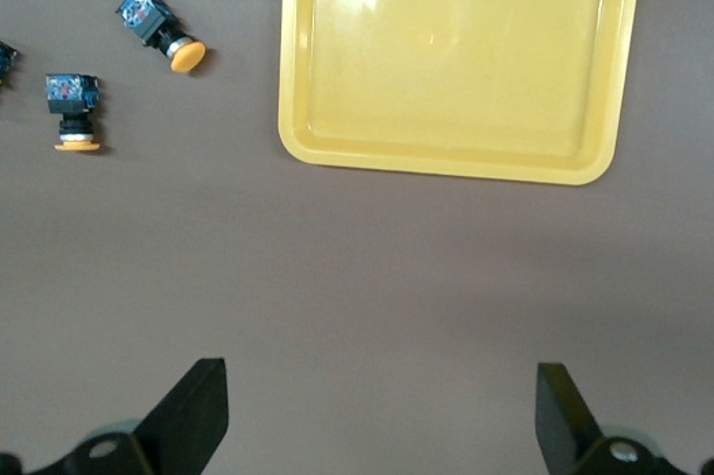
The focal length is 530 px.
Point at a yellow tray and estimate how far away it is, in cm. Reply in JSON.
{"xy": [459, 30], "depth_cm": 52.8}
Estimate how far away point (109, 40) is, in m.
0.534
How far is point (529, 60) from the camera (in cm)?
53.4
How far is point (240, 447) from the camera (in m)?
0.615
